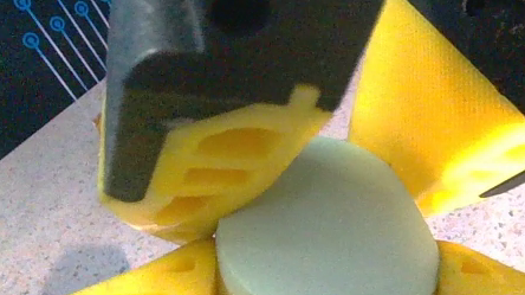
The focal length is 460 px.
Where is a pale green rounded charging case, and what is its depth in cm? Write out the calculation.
Position in the image: (325, 258)
Endpoints: (218, 263), (439, 263)
Size in pixels = 439 - 218 = 221 px
True size ≈ 3.6 cm
Distance = focal length * true size / size in pixels = 460 * 3.6 / 221 = 7.5 cm
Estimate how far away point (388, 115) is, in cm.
10.8
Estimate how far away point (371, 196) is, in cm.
8.7
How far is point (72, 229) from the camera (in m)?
0.352
